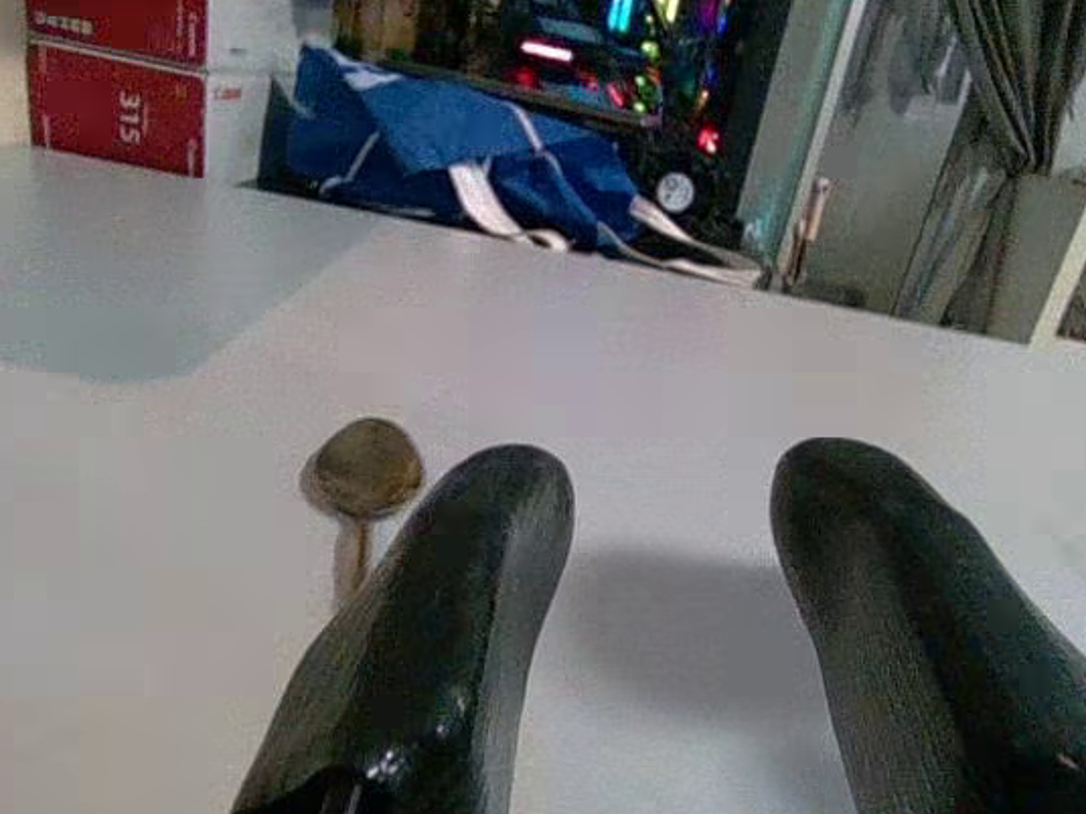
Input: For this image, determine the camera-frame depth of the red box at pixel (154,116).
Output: 694 millimetres.
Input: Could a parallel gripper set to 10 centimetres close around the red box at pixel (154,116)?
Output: Yep.
